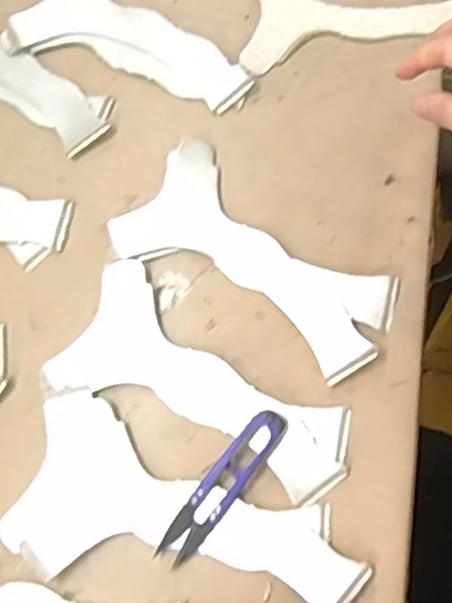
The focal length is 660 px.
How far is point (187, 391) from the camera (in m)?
0.403
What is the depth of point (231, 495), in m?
0.381
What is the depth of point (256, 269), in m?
0.425
